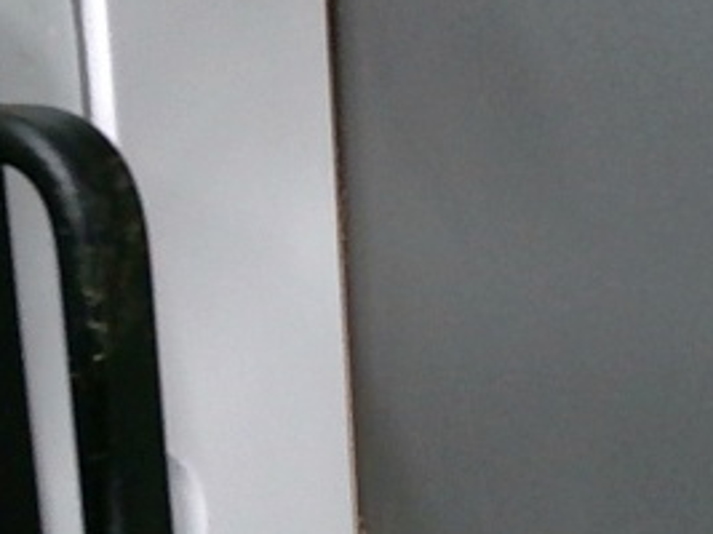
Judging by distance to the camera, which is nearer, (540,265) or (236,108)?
(236,108)

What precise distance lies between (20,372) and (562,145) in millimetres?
159

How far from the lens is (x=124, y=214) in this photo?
0.139m

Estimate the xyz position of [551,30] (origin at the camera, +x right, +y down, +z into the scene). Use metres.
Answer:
(0.051, -0.061, 0.267)

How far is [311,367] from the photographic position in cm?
27.0

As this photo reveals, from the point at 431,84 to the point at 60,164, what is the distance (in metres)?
0.161

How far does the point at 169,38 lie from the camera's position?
203 millimetres

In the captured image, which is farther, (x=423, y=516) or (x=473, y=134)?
(x=423, y=516)

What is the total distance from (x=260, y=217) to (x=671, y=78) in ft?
0.358

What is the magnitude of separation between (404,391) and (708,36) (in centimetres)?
12.7

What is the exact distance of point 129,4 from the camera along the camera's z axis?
0.190 m

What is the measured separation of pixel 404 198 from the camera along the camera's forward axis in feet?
0.948

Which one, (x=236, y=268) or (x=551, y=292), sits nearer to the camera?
(x=236, y=268)

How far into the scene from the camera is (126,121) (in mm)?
190

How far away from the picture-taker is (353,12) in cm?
28.5

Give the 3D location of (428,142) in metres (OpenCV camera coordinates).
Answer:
(0.020, -0.034, 0.284)

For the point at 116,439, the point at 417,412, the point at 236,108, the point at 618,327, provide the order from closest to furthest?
the point at 116,439, the point at 236,108, the point at 618,327, the point at 417,412

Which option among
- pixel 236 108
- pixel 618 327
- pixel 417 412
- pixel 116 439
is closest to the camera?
pixel 116 439

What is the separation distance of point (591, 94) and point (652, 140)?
2.0 cm

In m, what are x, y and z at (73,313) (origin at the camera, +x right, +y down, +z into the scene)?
(-0.037, 0.006, 0.136)

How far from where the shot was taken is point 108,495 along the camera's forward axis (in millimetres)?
139

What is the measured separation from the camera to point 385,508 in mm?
307

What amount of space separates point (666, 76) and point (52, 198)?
175mm
